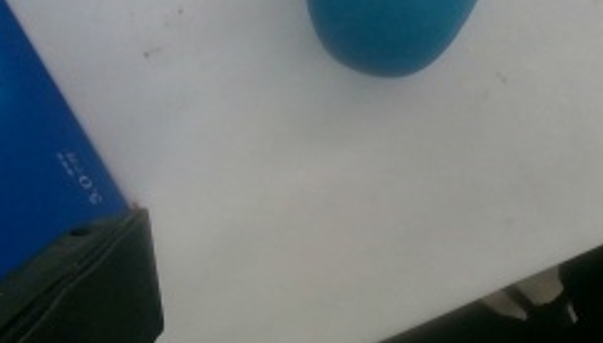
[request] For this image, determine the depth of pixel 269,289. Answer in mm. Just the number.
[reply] 344
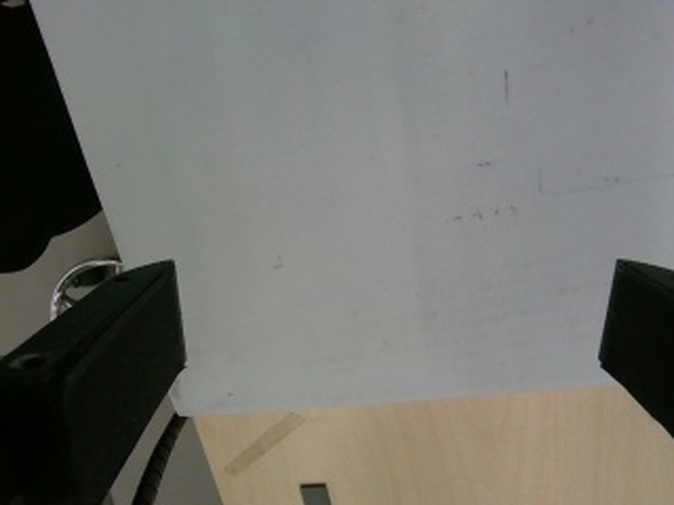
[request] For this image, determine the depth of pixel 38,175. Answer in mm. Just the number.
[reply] 406
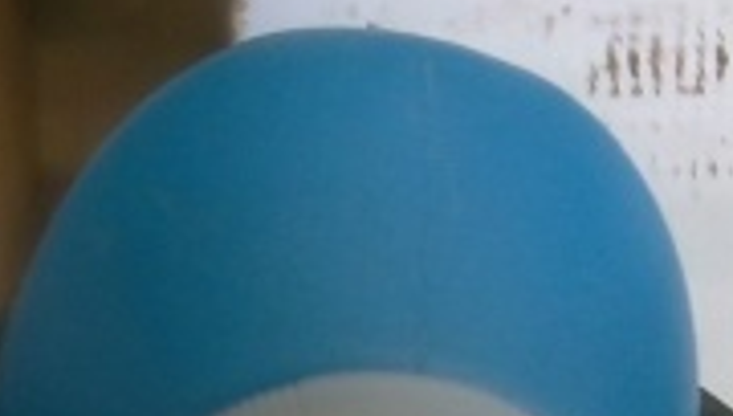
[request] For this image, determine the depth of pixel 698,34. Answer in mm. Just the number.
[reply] 505
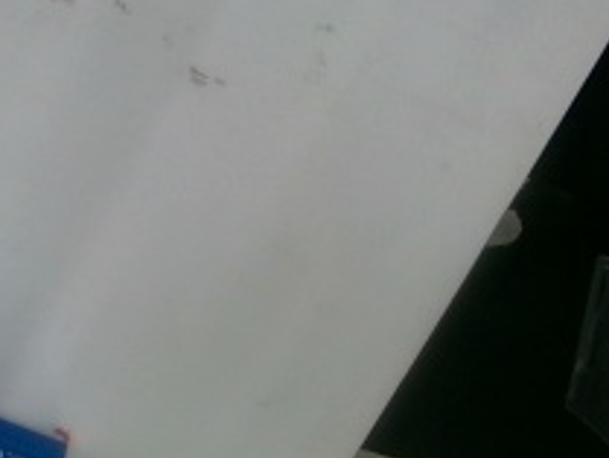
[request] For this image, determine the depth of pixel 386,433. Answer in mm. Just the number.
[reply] 522
